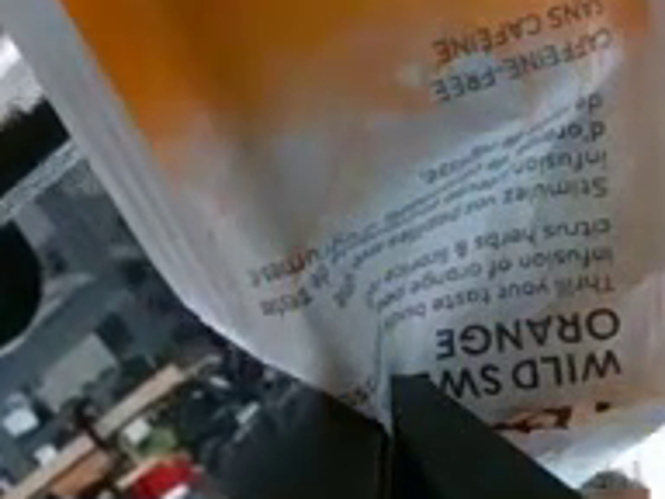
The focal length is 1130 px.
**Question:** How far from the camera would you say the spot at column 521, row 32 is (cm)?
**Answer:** 10.5 centimeters

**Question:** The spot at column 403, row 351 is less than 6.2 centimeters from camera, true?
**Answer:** No

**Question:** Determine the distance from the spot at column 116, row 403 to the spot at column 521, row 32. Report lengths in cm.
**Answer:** 332.2 centimeters

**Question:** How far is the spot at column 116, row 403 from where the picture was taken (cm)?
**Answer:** 332.6 centimeters

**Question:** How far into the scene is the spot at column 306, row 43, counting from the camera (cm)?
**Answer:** 10.1 centimeters

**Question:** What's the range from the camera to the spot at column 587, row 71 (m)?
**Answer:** 0.107 meters

